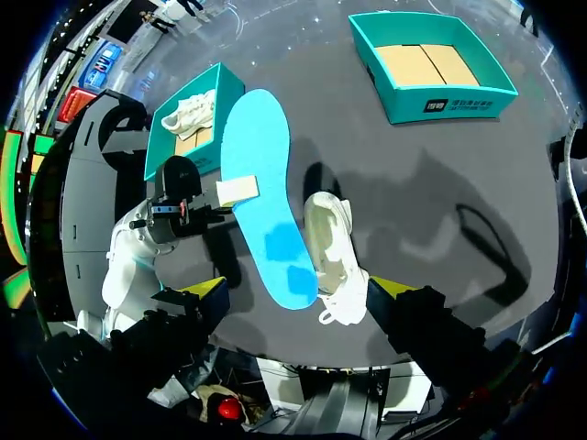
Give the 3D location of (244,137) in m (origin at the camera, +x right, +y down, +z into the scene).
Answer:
(-0.057, -0.082, 0.201)

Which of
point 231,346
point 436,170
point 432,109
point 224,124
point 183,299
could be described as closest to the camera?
point 183,299

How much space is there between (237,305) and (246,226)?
0.438m

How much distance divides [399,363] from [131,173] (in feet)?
10.306

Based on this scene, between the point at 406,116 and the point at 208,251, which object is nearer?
the point at 406,116

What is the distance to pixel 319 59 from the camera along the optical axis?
0.467 m

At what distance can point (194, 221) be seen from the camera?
0.677ft

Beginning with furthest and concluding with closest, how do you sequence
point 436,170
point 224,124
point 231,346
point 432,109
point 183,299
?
point 231,346 > point 224,124 > point 436,170 > point 432,109 > point 183,299

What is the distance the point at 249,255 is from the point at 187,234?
306mm

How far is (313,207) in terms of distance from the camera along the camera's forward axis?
347mm

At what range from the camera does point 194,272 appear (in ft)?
1.941

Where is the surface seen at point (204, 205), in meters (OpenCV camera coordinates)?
(-0.095, -0.006, 0.189)

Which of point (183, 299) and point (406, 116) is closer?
point (183, 299)

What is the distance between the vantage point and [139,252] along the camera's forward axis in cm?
23.8

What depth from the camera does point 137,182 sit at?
2.036 metres

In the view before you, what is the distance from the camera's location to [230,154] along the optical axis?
0.677 feet

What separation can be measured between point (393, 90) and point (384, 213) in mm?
257

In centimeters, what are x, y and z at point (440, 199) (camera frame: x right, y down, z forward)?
(32.5, -2.8, 34.7)

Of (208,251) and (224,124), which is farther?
(208,251)

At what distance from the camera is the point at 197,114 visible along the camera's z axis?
522 mm

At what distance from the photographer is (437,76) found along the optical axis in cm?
23.3

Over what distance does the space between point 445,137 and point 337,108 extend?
0.286m

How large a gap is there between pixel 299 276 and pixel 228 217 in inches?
16.08
